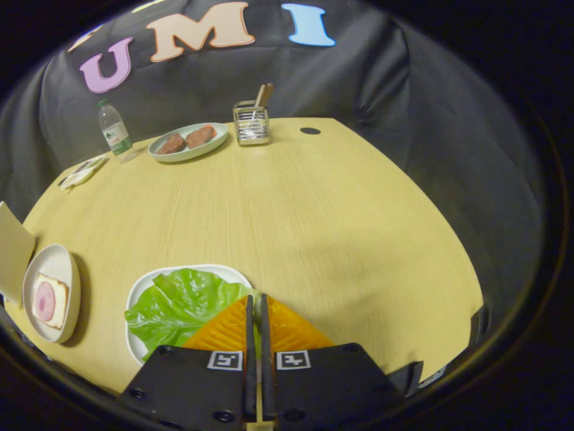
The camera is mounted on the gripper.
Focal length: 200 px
Q: How far is it from the leafy greens at (180, 305) over to the bench at (291, 209)?
A: 21.0 cm
Q: Give me the range from the camera to the leafy greens at (180, 305).
A: 14.8 cm
Q: Judge whether the bench at (291, 209) lies more than 50 cm away from the camera. (yes/no)
A: No
